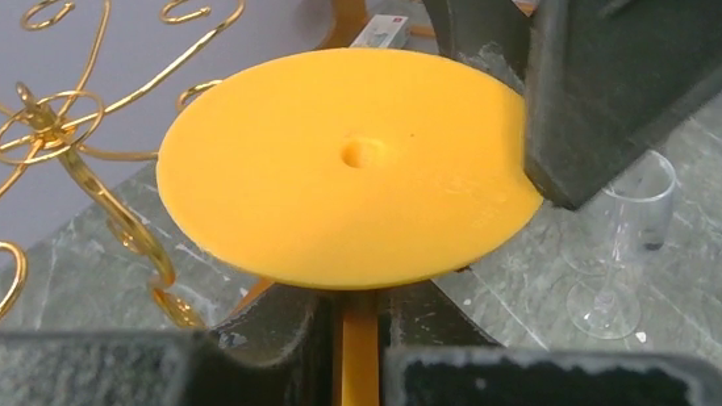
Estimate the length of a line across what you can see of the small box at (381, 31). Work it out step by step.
Real size ≈ 7.1 cm
Edge pixels: (361, 31), (408, 31)
Apparent size = 408 − 361 = 47 px
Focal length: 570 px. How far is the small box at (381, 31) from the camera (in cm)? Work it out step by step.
Distance from the camera = focal length × real size / apparent size = 570 × 7.1 / 47 = 86.1 cm
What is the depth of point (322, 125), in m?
0.112
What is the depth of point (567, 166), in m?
0.093
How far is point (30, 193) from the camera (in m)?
0.667
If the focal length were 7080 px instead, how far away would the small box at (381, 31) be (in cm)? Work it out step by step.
Distance from the camera = focal length × real size / apparent size = 7080 × 7.1 / 47 = 1069.5 cm
